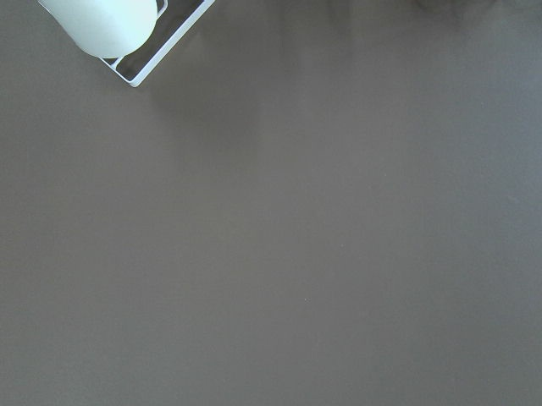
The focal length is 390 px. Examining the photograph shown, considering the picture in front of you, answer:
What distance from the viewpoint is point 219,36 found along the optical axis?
40.1cm

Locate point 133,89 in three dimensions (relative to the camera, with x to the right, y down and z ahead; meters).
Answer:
(-0.140, -0.118, 0.400)

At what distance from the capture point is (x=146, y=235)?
1.293ft

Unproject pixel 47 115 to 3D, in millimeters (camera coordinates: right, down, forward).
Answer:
(-228, -91, 399)

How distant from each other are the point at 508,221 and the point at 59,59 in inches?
18.98

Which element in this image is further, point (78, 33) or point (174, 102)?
point (174, 102)

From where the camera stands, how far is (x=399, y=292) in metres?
0.391

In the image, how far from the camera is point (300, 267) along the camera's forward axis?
1.286 ft

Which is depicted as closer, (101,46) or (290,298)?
(101,46)

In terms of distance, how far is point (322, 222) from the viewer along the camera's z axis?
1.291 feet

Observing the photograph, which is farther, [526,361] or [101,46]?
[526,361]

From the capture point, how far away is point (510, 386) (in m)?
0.386

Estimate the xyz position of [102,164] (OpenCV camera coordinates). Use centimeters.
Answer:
(-17.1, -4.1, 39.7)

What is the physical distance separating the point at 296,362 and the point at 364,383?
70 millimetres

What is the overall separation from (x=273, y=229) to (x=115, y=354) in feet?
0.656

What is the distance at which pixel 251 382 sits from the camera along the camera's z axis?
38.8cm

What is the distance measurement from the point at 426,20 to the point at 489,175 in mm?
170

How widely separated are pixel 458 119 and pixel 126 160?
33.7 cm

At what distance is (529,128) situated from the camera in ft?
1.299

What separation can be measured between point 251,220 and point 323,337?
0.445 feet

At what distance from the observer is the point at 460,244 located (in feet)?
1.286
